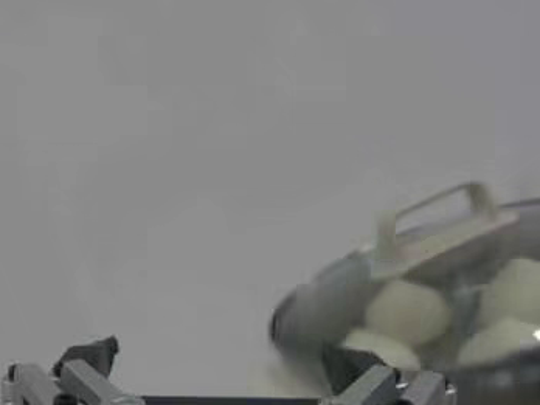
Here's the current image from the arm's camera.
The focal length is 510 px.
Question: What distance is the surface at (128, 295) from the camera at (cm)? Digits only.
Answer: 68.1

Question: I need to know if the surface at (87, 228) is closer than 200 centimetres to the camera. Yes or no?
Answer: Yes.

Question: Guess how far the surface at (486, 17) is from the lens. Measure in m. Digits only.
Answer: 0.770

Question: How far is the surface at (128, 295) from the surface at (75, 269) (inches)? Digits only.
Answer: 3.2

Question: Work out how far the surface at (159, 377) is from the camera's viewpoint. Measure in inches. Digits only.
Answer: 27.0

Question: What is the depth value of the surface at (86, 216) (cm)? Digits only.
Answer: 66.2

